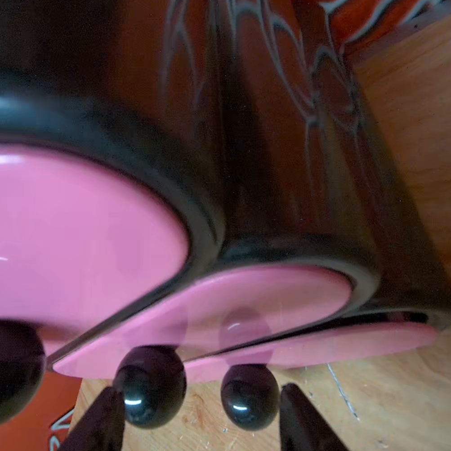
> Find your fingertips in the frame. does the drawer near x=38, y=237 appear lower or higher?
higher
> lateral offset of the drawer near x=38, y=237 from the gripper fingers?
32 mm to the left
